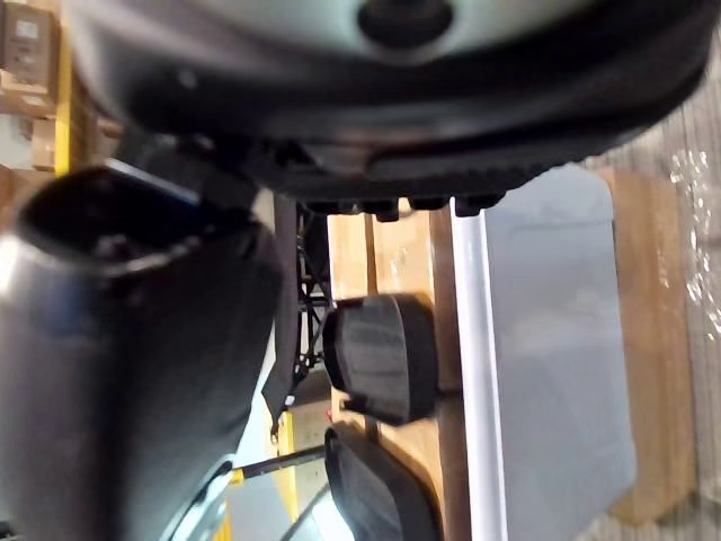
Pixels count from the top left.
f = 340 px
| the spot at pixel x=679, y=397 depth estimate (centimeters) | 59.3 |
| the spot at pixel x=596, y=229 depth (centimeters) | 45.6 |
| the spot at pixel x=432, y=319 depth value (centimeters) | 33.5 |
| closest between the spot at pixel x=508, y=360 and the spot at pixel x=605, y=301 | spot at pixel x=508, y=360 |
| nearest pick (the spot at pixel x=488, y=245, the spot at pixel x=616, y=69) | spot at pixel x=616, y=69 |
